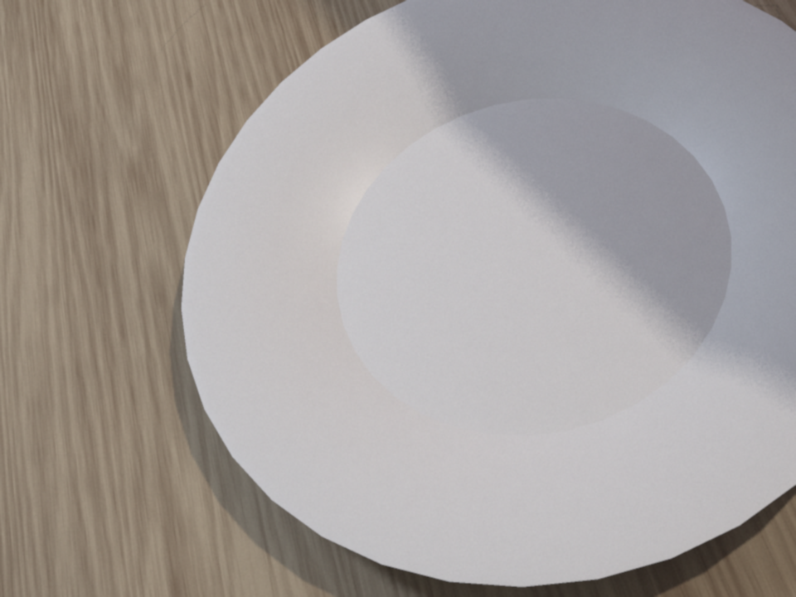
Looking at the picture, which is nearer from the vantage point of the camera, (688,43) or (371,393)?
(371,393)

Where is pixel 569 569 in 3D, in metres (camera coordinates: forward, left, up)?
(0.232, -0.036, -0.056)

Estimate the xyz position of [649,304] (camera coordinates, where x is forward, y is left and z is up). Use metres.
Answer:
(0.271, -0.061, -0.002)

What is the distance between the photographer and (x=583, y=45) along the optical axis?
1.012 ft

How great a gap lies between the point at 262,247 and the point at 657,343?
106mm

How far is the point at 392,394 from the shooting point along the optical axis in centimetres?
27.5

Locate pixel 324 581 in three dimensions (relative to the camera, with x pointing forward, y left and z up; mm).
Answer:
(259, 17, -66)

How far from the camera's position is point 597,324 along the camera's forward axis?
27.2 cm

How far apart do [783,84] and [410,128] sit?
9.9 centimetres

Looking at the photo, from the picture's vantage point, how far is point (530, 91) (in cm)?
31.1

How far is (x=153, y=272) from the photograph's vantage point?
12.47 inches

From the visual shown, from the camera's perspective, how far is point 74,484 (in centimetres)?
28.8

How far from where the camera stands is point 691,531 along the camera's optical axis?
230 millimetres

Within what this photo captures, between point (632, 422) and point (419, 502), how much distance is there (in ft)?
0.17

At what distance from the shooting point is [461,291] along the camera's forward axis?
285 mm

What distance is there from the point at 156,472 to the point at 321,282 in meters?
0.06

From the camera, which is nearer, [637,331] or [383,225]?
[637,331]

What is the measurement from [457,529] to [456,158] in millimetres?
109

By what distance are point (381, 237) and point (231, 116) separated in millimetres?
73

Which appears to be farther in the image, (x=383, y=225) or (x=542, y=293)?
(x=383, y=225)

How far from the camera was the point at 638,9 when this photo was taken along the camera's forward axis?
306 millimetres
